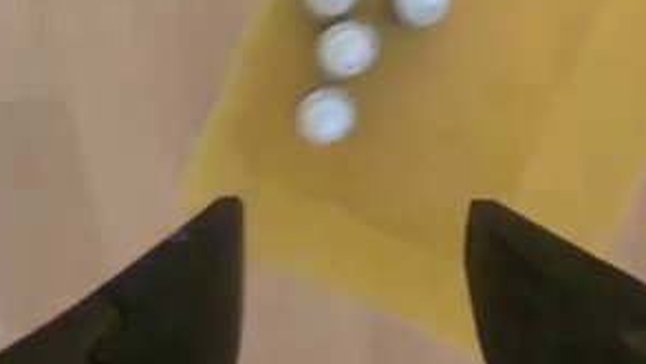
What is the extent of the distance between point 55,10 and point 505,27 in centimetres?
16.6

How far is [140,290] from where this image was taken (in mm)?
74

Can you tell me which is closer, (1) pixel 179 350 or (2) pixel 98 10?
(1) pixel 179 350

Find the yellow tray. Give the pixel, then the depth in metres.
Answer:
(517,18), 0.263 metres

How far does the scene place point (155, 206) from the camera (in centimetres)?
27.2

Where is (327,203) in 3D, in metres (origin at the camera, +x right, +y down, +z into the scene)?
(0.001, 0.008, 0.276)

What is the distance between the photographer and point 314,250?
0.280 metres

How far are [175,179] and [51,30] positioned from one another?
0.072 metres

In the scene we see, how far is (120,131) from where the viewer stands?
26.4 cm

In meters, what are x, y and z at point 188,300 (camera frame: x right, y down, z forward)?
(-0.014, 0.012, 0.073)

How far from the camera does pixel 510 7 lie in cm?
26.2

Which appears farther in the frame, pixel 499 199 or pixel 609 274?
pixel 499 199

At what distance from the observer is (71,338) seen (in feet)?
0.212

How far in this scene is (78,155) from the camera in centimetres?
26.6

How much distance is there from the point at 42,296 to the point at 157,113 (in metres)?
0.086

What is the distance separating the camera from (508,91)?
0.884 ft

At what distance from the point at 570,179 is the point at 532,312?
0.664 ft

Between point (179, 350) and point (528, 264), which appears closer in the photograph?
point (179, 350)
